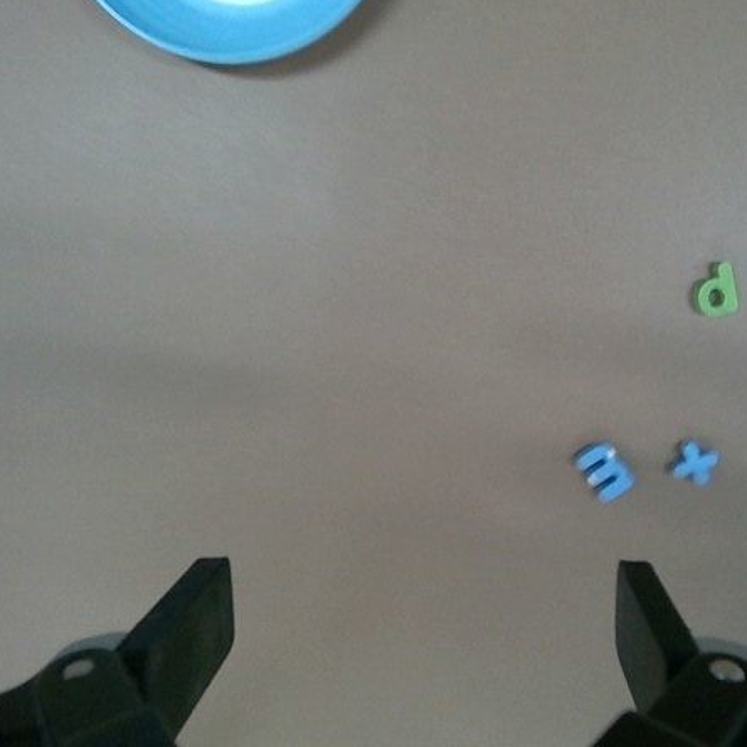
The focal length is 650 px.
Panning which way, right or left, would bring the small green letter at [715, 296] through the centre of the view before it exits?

right

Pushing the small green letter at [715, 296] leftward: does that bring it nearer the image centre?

yes

